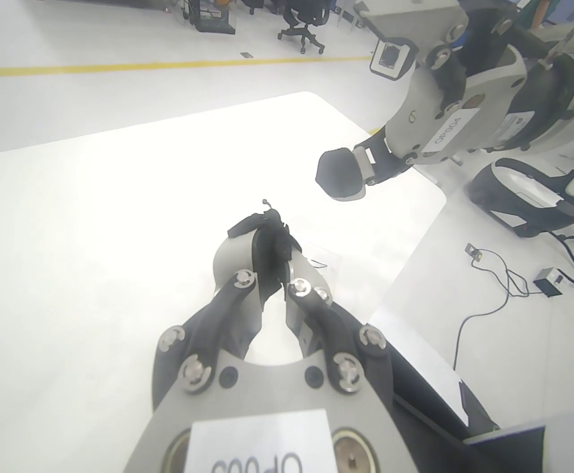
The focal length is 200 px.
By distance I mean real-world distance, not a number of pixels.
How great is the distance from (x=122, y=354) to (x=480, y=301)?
6.115ft

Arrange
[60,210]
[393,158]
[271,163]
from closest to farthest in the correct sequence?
[393,158], [60,210], [271,163]

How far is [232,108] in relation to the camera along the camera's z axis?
0.544m

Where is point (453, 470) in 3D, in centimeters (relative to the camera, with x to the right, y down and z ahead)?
(42.0, 55.8, 47.3)

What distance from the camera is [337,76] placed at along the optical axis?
8.679 ft

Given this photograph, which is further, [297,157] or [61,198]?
[297,157]

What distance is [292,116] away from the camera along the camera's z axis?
0.609 metres

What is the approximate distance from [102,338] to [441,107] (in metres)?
0.391

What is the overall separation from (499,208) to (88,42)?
12.291 ft

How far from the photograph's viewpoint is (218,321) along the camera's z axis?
0.073 metres

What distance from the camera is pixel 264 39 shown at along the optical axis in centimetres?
264.6

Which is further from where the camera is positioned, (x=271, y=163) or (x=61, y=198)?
(x=271, y=163)

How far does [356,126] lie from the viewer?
0.680 m

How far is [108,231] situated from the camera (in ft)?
1.000

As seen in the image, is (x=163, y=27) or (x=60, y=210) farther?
(x=163, y=27)

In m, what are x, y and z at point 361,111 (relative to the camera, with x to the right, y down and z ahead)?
(0.976, -1.411, 2.291)

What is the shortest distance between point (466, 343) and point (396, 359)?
2.890 ft

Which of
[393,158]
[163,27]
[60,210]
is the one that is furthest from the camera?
[163,27]

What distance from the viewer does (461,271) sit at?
4.571 feet

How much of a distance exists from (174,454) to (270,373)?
0.091 feet

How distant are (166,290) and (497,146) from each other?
15.15 inches

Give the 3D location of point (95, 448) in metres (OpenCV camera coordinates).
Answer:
(-0.177, 0.209, 0.196)

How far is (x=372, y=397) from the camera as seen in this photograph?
5.6 cm
